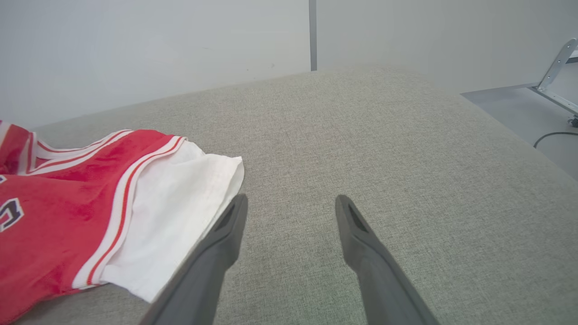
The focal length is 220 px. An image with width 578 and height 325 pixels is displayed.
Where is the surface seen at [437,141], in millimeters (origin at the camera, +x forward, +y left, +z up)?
(238, -160, 22)

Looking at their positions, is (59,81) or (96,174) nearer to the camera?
(96,174)

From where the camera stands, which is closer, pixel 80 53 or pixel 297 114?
pixel 297 114

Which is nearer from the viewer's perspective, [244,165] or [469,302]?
[469,302]

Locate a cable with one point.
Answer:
(551, 134)

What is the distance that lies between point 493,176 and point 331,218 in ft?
0.53

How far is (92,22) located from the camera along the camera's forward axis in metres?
0.43

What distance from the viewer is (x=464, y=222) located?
17.3 centimetres

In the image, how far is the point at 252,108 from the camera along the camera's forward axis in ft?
1.00

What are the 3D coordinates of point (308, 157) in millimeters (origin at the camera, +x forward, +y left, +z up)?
(229, -21, 5)

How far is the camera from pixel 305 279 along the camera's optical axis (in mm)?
152

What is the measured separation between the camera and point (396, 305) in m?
0.06

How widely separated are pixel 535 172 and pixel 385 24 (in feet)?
1.80

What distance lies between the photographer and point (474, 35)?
66.6 centimetres

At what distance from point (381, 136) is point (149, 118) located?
1.011ft

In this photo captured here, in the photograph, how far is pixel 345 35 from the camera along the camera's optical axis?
0.60 metres

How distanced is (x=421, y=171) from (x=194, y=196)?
0.20 m

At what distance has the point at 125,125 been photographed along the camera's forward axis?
30.8 centimetres
